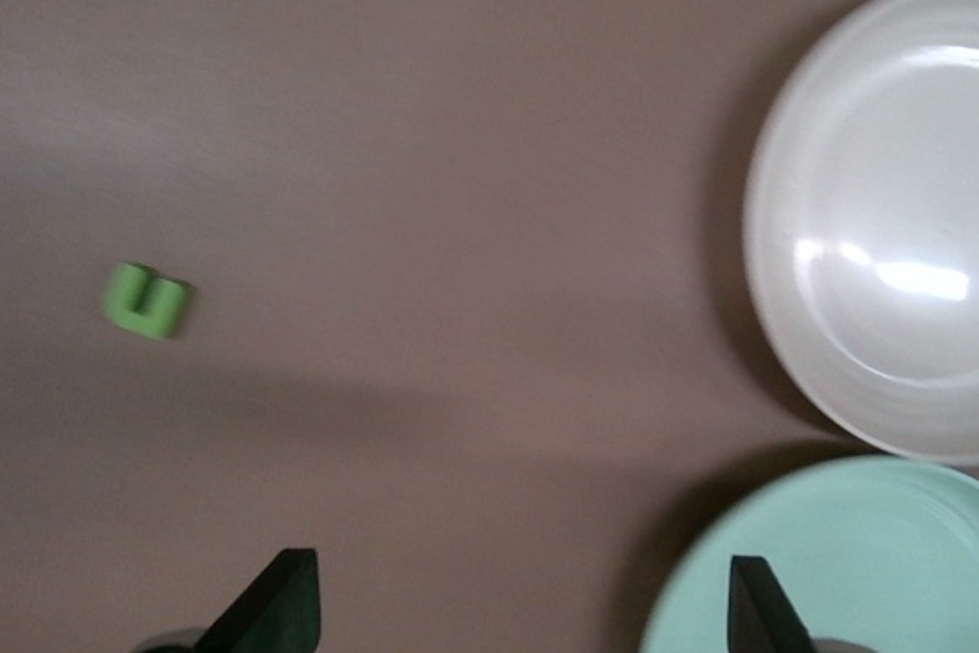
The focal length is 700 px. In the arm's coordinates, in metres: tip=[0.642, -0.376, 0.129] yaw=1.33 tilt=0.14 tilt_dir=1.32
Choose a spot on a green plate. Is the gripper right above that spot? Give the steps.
Green plate: at (900, 558)
Spot straight below the gripper: (501, 443)
Gap right in the image: about 0.185 m
Gap up in the image: about -0.066 m
Image right, in the arm's axes = (cos(yaw), sin(yaw)) = (cos(1.33), sin(1.33)) = (0.238, 0.971)
Image up, in the arm's axes = (-sin(yaw), cos(yaw)) = (-0.971, 0.238)
Move = gap right * image right + gap up * image up = 0.185 * (0.238, 0.971) + (-0.066) * (-0.971, 0.238) = (0.108, 0.164) m
Goal = tip + move = (0.642, -0.376) + (0.108, 0.164) = (0.750, -0.212) m
Length of the move = sqrt(0.108^2 + 0.164^2) = 0.196 m
Lined up (within 0.02 m)? 0.196 >= 0.02, so no
